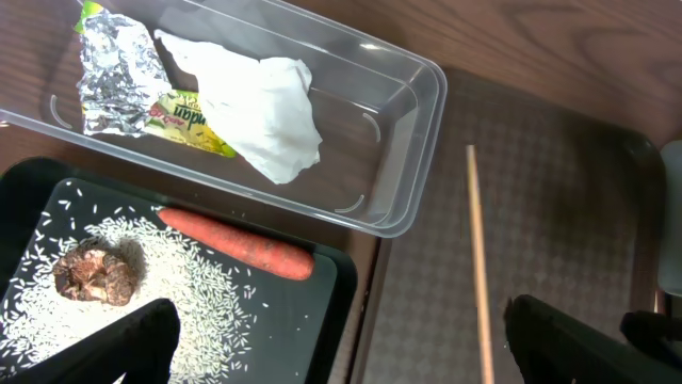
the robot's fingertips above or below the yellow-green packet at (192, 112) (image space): below
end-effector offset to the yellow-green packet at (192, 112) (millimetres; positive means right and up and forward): (-131, +3, +228)
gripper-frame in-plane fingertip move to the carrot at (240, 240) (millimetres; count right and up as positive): (-84, -88)
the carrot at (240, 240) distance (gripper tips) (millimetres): 206
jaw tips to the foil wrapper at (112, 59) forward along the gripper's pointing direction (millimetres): 227
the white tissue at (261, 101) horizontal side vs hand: left
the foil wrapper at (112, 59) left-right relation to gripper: left
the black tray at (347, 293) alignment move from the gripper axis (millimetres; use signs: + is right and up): (+4, -139)
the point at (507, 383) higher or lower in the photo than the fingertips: lower
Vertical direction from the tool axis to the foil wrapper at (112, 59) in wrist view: up
